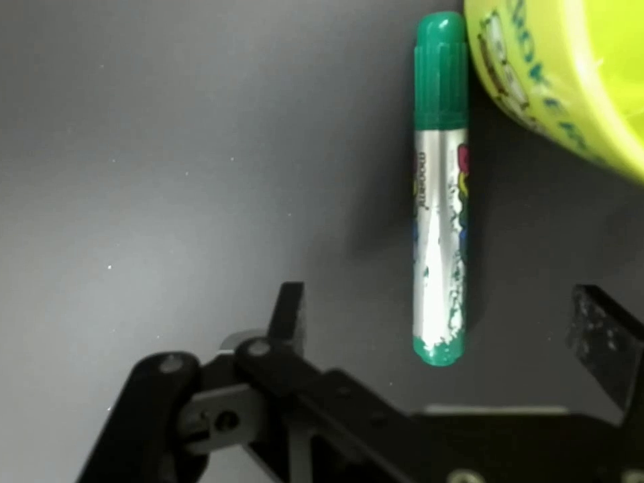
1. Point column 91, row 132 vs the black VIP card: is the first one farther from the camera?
I don't see any black VIP card in this image.
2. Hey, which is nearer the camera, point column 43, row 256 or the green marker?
the green marker
